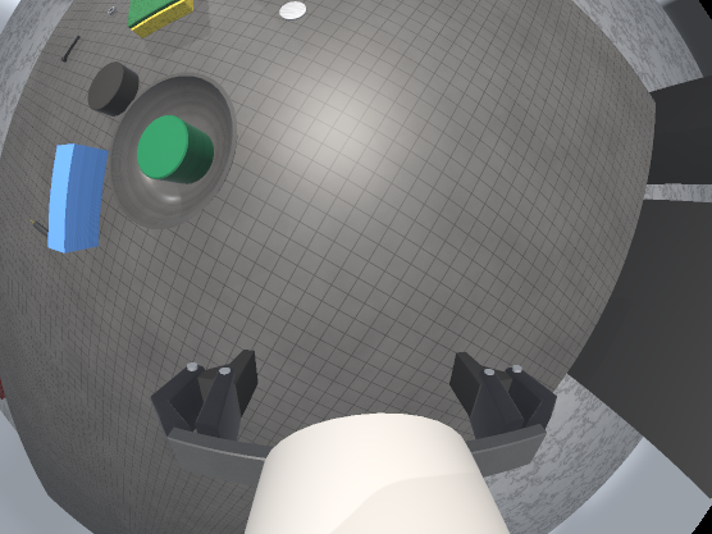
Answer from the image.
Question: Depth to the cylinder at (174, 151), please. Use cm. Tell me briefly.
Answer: Somewhere near 12.9 cm.

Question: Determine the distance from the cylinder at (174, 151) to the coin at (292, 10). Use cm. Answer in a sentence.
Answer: My estimate is 15.0 cm.

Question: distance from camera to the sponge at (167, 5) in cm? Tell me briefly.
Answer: Somewhere near 11.7 cm.

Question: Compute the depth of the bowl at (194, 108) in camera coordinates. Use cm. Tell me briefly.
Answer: Maybe 15.7 cm.

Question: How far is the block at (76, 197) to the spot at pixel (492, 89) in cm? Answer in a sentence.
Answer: My estimate is 35.0 cm.

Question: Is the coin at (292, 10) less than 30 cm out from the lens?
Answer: yep

